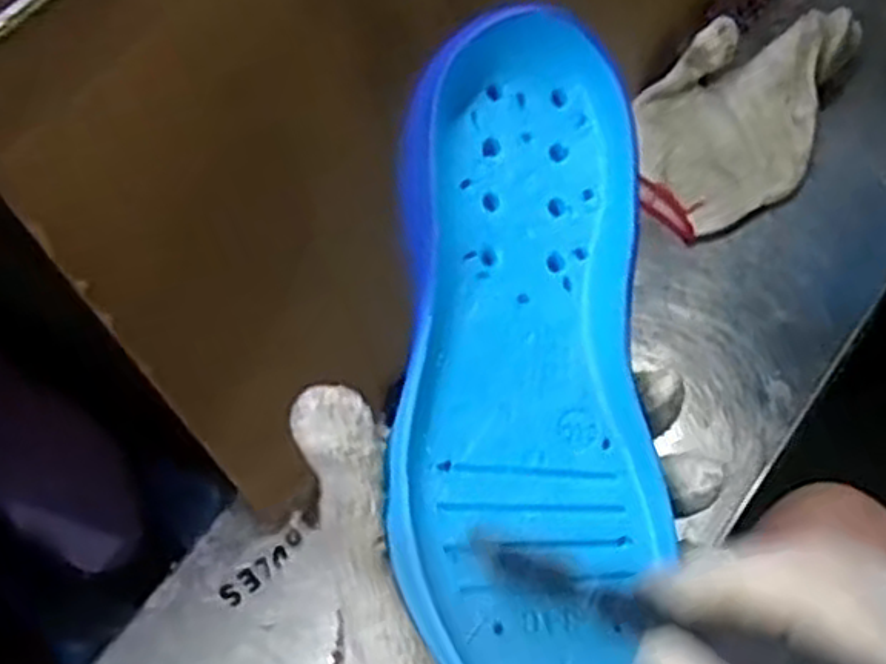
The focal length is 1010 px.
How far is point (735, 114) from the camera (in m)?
0.598
